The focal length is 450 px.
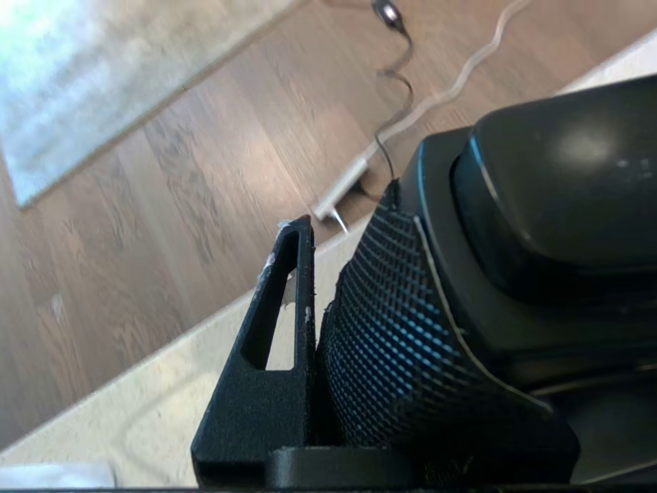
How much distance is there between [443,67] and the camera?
1312 mm

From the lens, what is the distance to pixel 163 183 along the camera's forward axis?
155.0 centimetres

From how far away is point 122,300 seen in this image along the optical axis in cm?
148.6

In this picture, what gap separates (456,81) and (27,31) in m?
1.98

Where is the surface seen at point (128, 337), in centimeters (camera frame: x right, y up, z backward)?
(-66.4, -30.2, -144.4)

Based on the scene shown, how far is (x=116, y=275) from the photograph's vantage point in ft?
4.98

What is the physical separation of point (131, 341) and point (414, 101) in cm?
117.2

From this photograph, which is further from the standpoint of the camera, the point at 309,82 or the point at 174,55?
the point at 174,55

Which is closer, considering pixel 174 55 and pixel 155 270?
pixel 155 270

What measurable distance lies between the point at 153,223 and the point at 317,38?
2.768 ft

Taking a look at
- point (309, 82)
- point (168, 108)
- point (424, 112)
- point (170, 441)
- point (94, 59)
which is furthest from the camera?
point (94, 59)

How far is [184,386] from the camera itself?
39.3 cm

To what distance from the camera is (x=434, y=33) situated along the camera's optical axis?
4.453 feet

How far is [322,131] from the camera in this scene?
1396mm

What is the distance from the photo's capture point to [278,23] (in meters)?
1.58

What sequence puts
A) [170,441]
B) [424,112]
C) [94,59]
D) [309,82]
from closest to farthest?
[170,441], [424,112], [309,82], [94,59]

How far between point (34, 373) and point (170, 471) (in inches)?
58.56

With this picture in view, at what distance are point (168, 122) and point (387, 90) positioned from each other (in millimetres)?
810

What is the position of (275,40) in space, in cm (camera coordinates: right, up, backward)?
(-18.8, 72.3, -156.0)

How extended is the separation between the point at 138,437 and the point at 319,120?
1.18 metres

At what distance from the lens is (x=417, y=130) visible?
4.205 feet

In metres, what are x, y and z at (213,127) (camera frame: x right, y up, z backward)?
(-0.404, 0.416, -1.545)

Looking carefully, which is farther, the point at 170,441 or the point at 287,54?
the point at 287,54
